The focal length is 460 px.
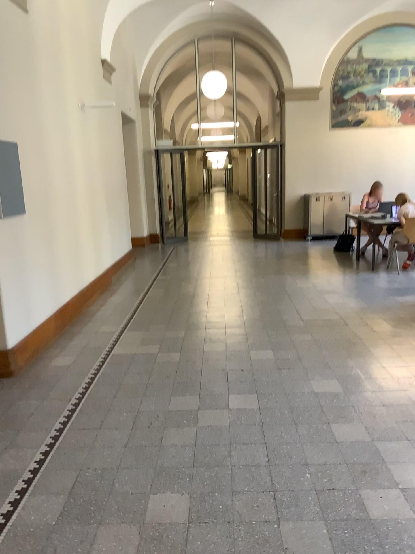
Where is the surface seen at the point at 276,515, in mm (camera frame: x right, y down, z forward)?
(317, 1103, 2078)

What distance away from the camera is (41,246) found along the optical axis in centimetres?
432

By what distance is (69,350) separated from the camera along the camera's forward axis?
420 centimetres

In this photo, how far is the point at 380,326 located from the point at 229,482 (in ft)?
8.81

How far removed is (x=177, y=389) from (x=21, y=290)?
5.34ft

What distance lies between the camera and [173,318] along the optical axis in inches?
195

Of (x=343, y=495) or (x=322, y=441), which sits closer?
(x=343, y=495)

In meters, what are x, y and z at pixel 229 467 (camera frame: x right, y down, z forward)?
(0.12, 1.03, 2.41)

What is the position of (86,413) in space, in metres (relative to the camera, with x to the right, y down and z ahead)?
(-0.80, 0.94, 3.05)

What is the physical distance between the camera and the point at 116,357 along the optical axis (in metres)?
3.98

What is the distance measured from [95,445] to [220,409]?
2.74 ft

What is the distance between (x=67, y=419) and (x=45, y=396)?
0.44m

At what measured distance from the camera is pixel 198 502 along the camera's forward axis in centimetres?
218

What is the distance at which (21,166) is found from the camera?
12.8 ft

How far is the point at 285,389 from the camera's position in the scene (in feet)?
10.8

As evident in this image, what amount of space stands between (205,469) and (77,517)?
660 mm

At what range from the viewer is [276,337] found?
4305 millimetres

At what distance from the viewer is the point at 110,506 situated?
2178 mm

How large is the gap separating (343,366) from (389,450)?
3.71ft
